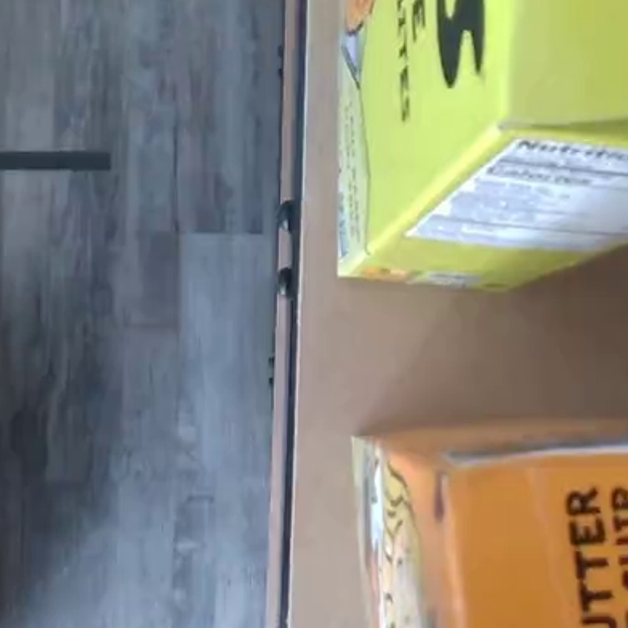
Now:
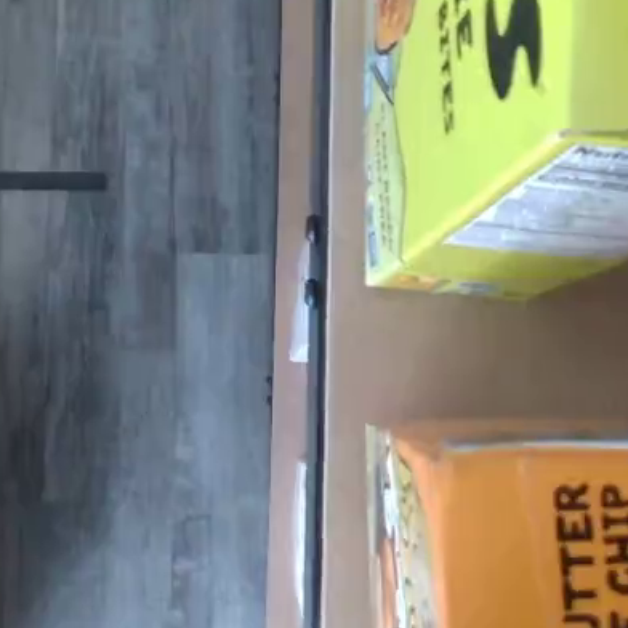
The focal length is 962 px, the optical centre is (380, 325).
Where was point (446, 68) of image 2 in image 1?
[403, 51]
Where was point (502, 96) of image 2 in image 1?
[450, 84]
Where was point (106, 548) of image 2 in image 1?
[109, 528]
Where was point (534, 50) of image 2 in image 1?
[478, 35]
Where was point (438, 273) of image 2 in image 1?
[406, 265]
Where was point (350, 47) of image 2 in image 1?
[325, 25]
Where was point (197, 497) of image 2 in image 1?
[200, 478]
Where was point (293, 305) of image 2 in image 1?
hidden
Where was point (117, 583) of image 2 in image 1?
[120, 563]
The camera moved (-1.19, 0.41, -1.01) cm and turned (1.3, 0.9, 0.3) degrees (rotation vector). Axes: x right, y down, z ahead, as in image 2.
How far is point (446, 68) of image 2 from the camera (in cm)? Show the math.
In image 1: (403, 51)
Lens distortion: small
With the camera's turn undone = (403, 51) rotated by (-1.3, -0.9, -0.3) degrees = (386, 74)
Disparity in x = 386 − 446 = -60 px
Pixels from centre = 386 − 380 = 6 px
Depth = (focal length × move right − pixels from centre × move ahead) / disparity = (962 × (-1.19) − 6 × (-1.01)) / (-60) = (-1144.78 − (-6.06)) / (-60) = -1138.72 / (-60) = 19.0 cm
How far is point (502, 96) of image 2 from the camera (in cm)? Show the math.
In image 1: (450, 84)
Lens distortion: small
With the camera's turn undone = (450, 84) rotated by (-1.3, -0.9, -0.3) degrees = (433, 107)
Disparity in x = 433 − 502 = -69 px
Pixels from centre = 433 − 380 = 53 px
Depth = (focal length × move right − pixels from centre × move ahead) / disparity = (962 × (-1.19) − 53 × (-1.01)) / (-69) = (-1144.78 − (-53.53)) / (-69) = -1091.25 / (-69) = 15.8 cm
